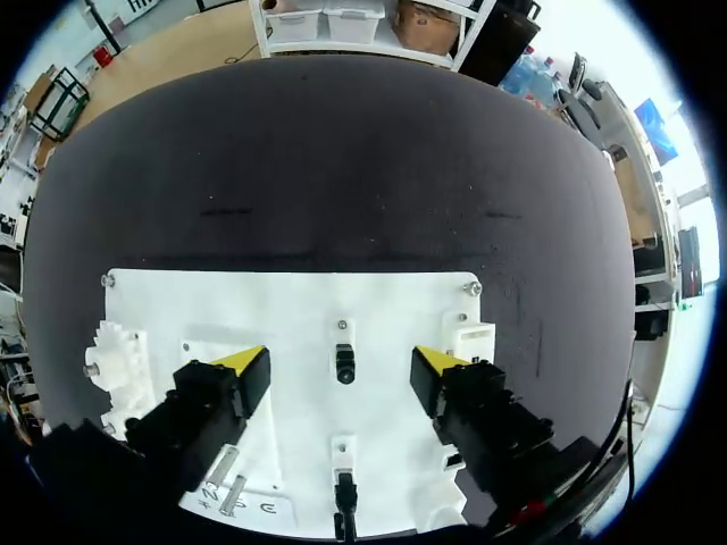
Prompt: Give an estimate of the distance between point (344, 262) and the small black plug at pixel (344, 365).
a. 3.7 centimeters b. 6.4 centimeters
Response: b

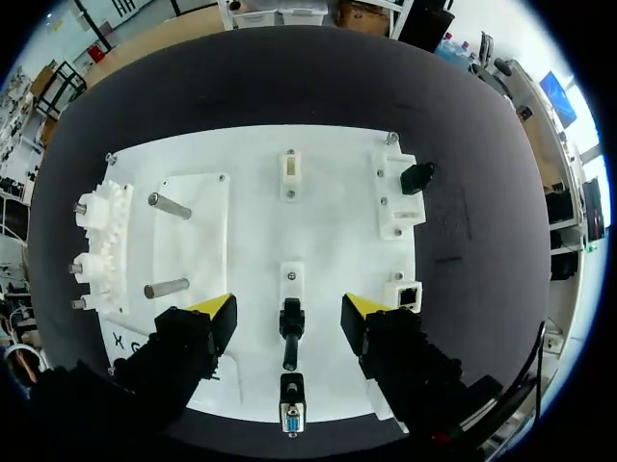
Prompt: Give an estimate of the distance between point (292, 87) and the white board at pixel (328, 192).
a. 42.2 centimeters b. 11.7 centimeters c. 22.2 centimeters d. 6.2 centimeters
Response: b

